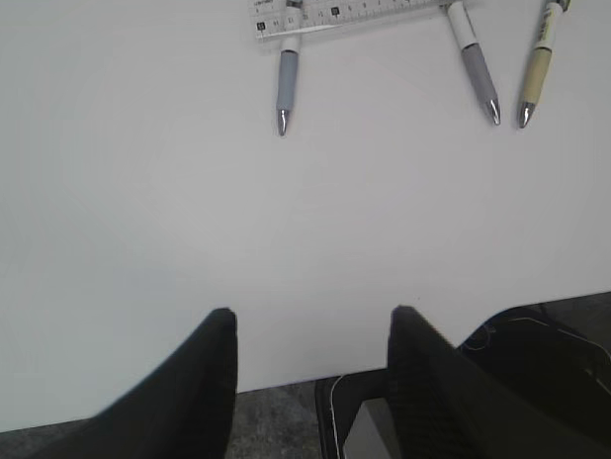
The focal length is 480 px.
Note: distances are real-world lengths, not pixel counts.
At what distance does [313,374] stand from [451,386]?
9.37 inches

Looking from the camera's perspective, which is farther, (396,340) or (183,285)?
(183,285)

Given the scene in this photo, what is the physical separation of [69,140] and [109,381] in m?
0.157

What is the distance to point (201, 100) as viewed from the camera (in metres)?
0.323

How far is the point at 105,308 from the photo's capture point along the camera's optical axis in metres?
0.311

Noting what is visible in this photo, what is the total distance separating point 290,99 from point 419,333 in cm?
24.2

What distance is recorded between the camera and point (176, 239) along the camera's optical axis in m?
0.315

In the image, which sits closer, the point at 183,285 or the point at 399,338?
the point at 399,338

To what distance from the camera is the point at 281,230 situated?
0.317 m

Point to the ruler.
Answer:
(367, 8)

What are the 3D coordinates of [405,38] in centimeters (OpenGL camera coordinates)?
(6.9, 13.1, -33.0)

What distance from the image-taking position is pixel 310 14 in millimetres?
319

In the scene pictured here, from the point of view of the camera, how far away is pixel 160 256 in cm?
31.4

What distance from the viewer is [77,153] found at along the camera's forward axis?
319mm

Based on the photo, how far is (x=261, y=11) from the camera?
1.037 ft

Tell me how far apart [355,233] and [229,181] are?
8.9cm

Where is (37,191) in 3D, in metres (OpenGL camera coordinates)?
(-0.174, 0.025, -0.316)
